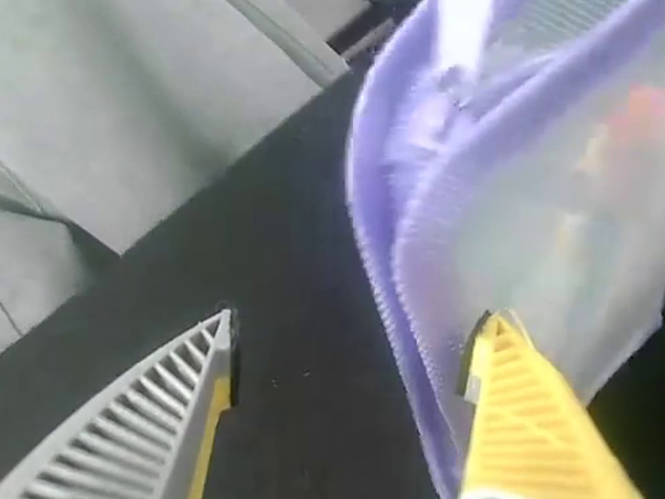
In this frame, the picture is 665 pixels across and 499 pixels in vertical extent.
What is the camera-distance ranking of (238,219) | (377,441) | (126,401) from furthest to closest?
(238,219) > (377,441) > (126,401)

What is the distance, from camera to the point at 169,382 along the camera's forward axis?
0.347 ft

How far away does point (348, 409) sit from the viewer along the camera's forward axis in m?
0.346

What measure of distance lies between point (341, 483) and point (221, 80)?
52.9cm

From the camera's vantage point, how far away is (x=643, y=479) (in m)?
0.256

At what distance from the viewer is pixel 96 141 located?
648 millimetres

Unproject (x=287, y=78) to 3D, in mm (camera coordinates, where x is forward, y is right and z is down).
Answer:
(759, -57, -216)

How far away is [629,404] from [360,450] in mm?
132

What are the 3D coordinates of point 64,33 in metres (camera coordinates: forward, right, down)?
(0.589, -0.269, -0.216)

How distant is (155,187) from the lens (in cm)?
71.3

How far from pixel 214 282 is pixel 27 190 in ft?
0.925

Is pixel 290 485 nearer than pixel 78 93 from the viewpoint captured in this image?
Yes

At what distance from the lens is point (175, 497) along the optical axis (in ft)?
0.289

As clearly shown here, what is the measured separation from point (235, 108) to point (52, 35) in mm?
227

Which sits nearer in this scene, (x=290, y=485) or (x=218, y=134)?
(x=290, y=485)

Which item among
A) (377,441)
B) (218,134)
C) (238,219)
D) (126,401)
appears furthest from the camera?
(218,134)

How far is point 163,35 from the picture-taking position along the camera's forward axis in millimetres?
654

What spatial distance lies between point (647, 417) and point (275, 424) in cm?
19.6

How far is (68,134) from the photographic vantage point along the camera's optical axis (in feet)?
2.056

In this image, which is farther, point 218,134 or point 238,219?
point 218,134

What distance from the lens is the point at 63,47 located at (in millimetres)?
593

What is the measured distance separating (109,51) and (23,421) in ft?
1.239

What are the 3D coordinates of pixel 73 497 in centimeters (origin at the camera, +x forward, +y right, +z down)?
(7.9, -3.4, 3.3)
